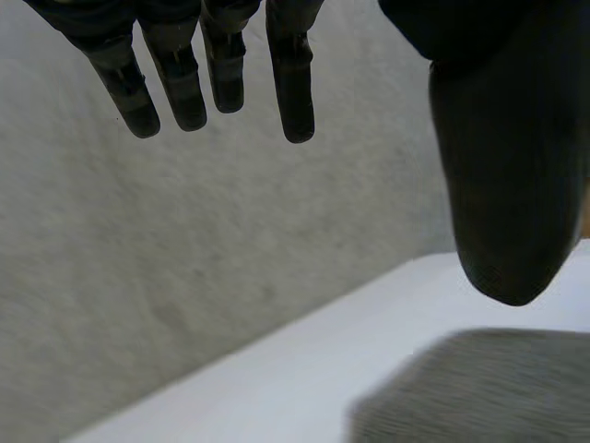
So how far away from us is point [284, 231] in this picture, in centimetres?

72.4

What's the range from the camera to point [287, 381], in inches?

18.7

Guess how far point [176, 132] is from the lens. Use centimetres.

63.5

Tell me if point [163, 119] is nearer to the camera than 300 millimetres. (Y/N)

N

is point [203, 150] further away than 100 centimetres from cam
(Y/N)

N

